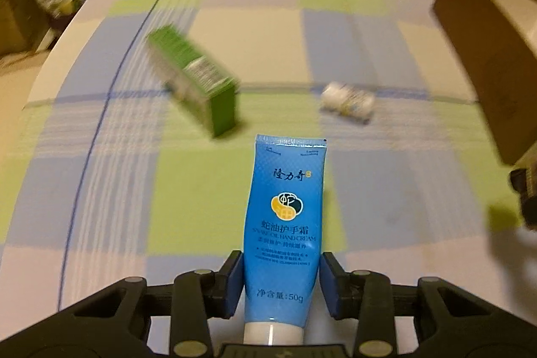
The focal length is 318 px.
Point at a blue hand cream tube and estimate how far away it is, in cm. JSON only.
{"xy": [284, 226], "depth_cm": 16.6}
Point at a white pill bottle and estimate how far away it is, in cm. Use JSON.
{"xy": [347, 101], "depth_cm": 29.3}
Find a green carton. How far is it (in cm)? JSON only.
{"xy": [194, 76], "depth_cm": 24.2}
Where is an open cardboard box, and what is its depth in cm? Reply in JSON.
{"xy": [516, 83], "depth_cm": 27.0}
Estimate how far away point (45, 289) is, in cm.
18.6
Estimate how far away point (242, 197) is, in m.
0.251
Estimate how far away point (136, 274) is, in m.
0.207
